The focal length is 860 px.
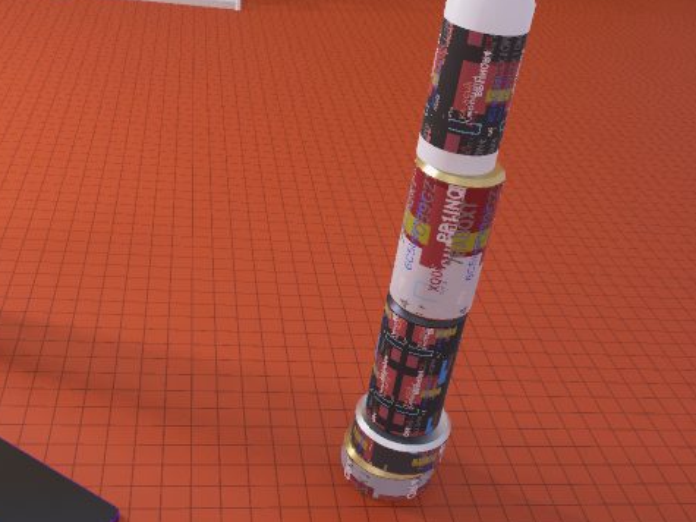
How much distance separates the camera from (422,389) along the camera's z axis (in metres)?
0.696

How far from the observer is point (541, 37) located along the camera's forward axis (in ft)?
7.079

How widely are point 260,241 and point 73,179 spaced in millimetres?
287

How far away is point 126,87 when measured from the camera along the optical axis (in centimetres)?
149.5

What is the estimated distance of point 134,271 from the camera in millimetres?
1008

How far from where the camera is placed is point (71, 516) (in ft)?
2.235

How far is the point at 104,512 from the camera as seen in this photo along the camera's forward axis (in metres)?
0.690

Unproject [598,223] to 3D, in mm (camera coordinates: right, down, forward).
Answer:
(375, -56, 1297)

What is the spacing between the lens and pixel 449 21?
1.864ft

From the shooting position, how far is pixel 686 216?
4.475ft

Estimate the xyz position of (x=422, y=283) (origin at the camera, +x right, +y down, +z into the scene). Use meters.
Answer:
(0.056, 0.017, 0.645)

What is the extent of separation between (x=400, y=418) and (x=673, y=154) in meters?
1.084

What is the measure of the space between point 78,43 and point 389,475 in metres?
1.227
